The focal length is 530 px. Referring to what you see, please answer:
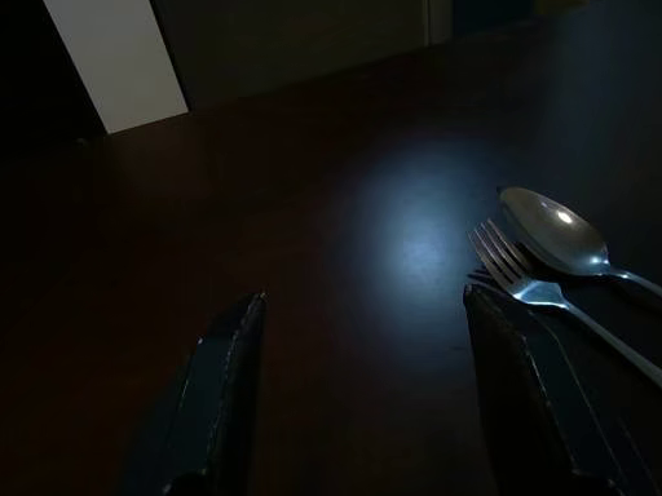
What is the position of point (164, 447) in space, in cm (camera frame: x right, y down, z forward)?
(-2.1, 2.6, 6.8)

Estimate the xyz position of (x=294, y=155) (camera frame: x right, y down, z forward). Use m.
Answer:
(-0.027, -0.068, 0.385)

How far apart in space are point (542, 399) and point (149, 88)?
0.913m

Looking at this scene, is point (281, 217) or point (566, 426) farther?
point (281, 217)

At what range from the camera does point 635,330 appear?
22.1 centimetres

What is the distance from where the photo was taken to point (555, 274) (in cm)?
25.4

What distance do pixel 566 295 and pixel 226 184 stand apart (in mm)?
233

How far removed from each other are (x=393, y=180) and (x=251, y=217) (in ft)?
0.307

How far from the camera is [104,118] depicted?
87.7 cm

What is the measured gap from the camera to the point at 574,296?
9.54 inches

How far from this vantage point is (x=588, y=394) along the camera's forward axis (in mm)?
74

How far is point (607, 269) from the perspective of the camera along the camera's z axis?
9.62 inches

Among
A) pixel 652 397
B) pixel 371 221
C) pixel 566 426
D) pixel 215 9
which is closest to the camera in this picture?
pixel 566 426

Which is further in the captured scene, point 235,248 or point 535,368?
point 235,248

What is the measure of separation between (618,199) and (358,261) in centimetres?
14.2

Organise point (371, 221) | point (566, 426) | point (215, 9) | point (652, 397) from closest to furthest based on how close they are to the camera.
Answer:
point (566, 426)
point (652, 397)
point (371, 221)
point (215, 9)

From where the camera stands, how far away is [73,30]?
2.618 feet

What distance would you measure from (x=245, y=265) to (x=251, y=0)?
0.700 m

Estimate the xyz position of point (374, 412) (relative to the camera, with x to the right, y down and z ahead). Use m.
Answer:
(0.017, 0.065, 0.208)

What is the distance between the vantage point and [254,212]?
337 millimetres

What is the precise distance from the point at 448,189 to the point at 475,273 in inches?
3.03

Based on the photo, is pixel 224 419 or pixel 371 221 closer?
pixel 224 419

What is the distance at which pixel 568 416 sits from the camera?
0.234ft
